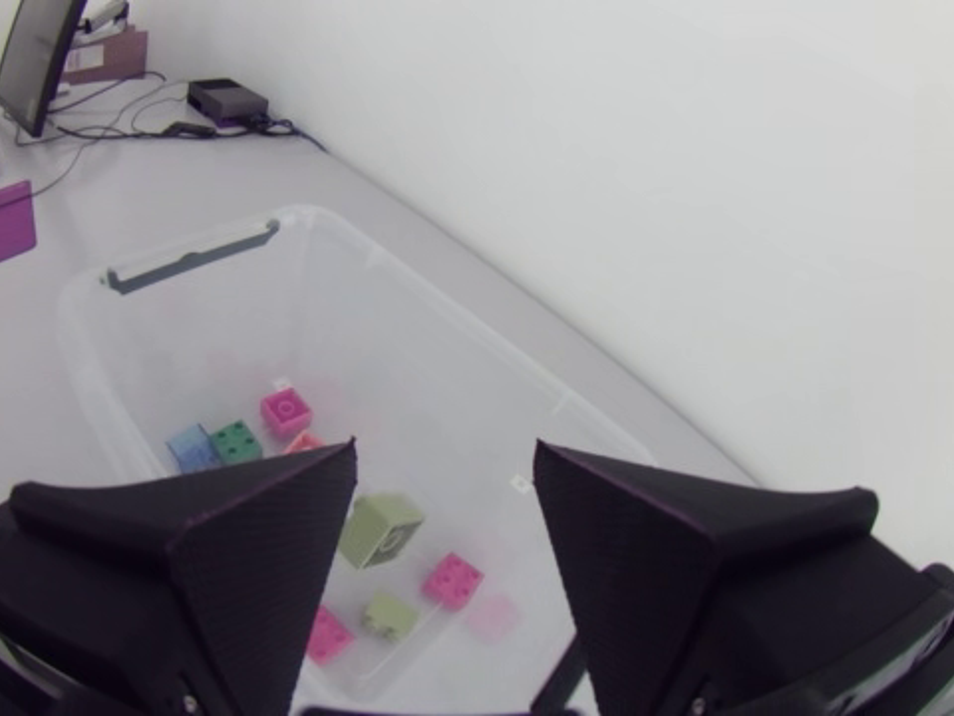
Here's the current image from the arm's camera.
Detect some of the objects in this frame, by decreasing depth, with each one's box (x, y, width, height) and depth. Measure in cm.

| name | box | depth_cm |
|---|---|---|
| pink toy block | [260, 388, 52, 52] | 34.8 |
| teal toy block | [211, 420, 51, 45] | 30.0 |
| pink toy block | [465, 595, 56, 49] | 28.7 |
| clear plastic bin | [60, 207, 592, 503] | 28.3 |
| pink toy block | [421, 553, 62, 58] | 28.2 |
| blue toy block | [167, 424, 56, 49] | 28.1 |
| light green toy block | [364, 591, 55, 51] | 24.0 |
| pink toy block | [306, 605, 48, 61] | 22.6 |

